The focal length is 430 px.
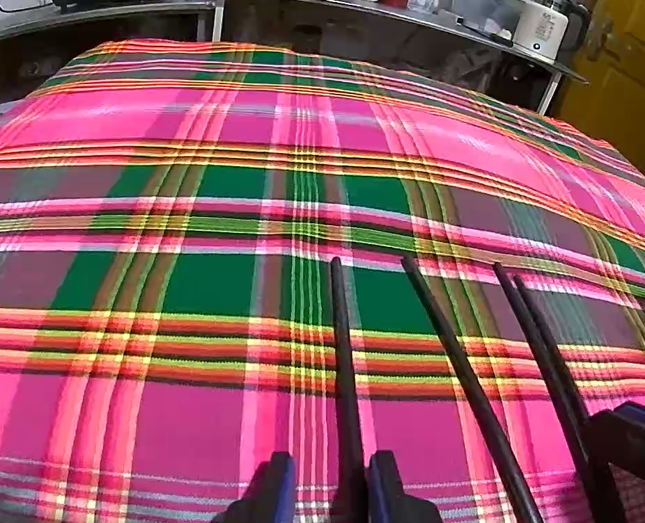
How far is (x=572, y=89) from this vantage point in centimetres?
122.9

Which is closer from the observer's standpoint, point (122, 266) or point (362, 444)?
point (362, 444)

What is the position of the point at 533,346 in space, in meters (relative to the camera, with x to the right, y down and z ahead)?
(0.095, 0.035, 0.175)

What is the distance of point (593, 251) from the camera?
253 mm

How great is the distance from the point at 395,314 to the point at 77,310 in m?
0.128

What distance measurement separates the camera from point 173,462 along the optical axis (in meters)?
0.111

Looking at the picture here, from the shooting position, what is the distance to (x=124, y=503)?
98 mm

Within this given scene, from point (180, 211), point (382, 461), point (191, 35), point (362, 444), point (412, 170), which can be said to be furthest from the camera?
point (191, 35)

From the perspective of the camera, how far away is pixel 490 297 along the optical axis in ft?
0.636

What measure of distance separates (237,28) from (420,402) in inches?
54.26

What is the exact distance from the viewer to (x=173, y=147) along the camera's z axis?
0.247m

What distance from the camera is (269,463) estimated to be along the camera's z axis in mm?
105

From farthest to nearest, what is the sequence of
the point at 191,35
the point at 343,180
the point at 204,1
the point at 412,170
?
the point at 191,35, the point at 204,1, the point at 412,170, the point at 343,180

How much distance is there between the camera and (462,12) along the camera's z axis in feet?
4.142

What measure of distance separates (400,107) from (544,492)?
330 mm

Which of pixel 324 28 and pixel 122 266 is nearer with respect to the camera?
pixel 122 266

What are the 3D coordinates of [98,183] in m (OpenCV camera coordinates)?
(-0.121, -0.048, 0.211)

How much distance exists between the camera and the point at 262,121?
0.289m

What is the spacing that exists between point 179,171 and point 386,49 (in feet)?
4.533

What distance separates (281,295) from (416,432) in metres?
0.074

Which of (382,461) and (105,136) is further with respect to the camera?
(105,136)

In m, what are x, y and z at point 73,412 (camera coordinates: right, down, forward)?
(-0.081, 0.045, 0.116)

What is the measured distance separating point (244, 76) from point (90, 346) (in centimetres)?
31.5
